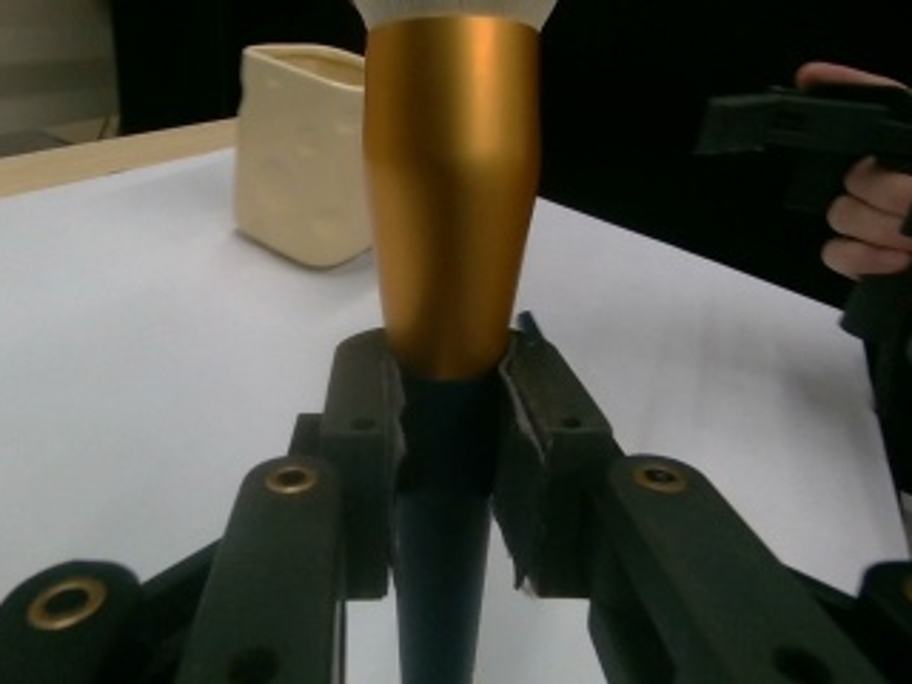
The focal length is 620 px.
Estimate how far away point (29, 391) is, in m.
0.24
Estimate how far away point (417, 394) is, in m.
0.08
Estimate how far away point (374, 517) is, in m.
0.07
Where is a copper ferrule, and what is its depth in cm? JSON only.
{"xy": [451, 64], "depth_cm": 7.3}
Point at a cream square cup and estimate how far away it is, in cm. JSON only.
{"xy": [300, 166], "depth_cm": 33.3}
